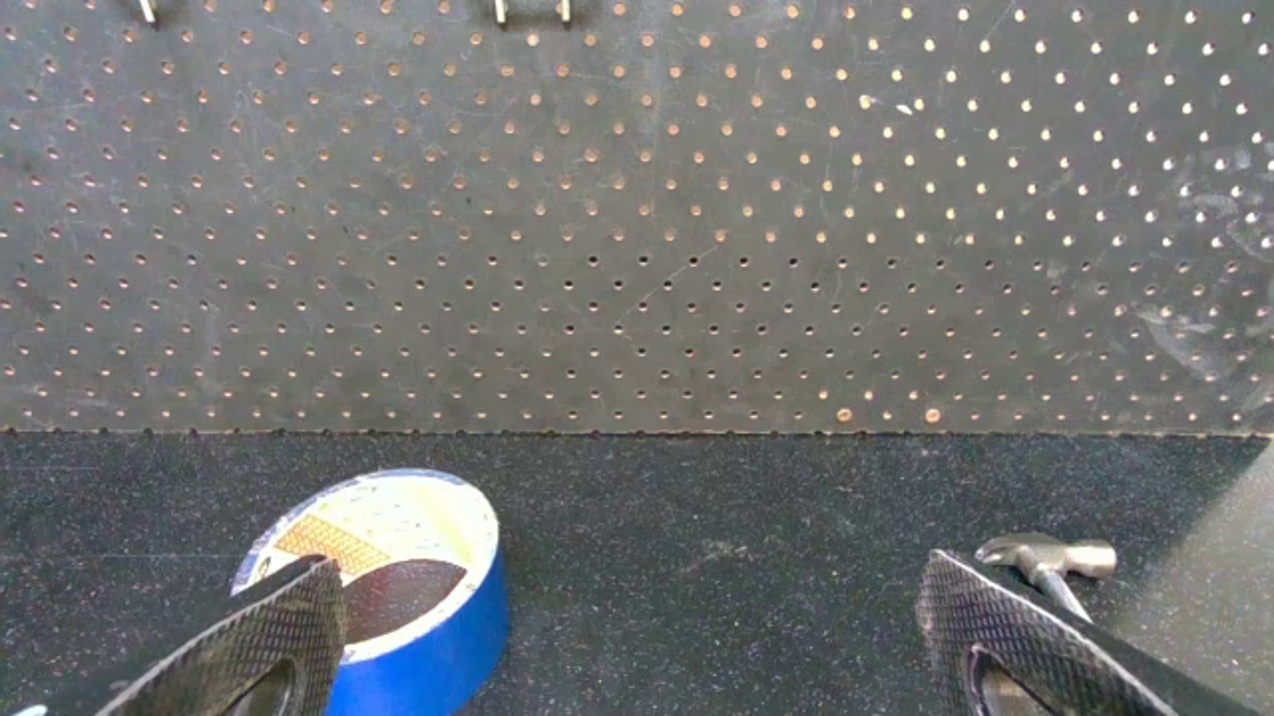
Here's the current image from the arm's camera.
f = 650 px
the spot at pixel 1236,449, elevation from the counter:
0.000 meters
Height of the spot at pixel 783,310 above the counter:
0.076 meters
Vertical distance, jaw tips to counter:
0.151 meters
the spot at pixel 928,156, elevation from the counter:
0.156 meters
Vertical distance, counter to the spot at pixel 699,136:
0.164 meters
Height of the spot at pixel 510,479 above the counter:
0.000 meters
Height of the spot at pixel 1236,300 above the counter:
0.082 meters
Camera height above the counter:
0.227 meters
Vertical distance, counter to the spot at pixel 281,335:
0.062 meters
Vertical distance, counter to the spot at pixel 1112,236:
0.117 meters
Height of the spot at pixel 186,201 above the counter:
0.134 meters
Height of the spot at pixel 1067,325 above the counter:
0.068 meters
